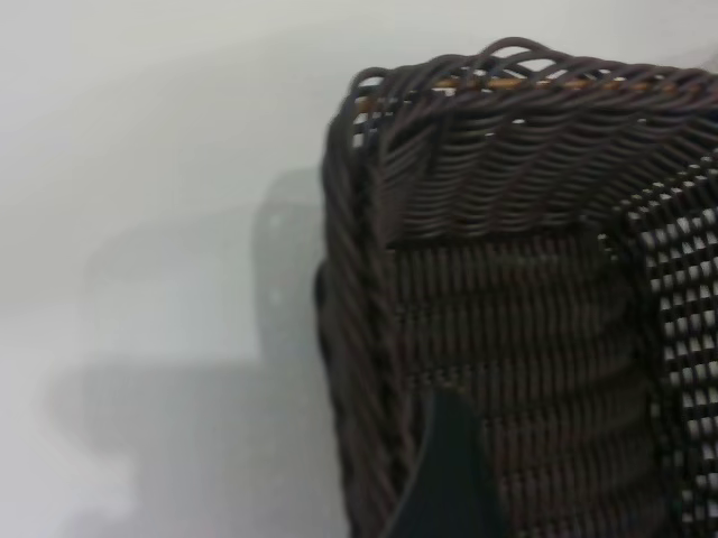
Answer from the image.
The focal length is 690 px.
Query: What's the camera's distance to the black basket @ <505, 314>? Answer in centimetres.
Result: I'd estimate 31.1 centimetres.
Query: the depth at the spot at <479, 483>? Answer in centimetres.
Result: It's 9.3 centimetres away.
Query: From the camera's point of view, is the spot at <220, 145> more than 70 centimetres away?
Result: no
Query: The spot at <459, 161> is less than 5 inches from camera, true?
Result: no
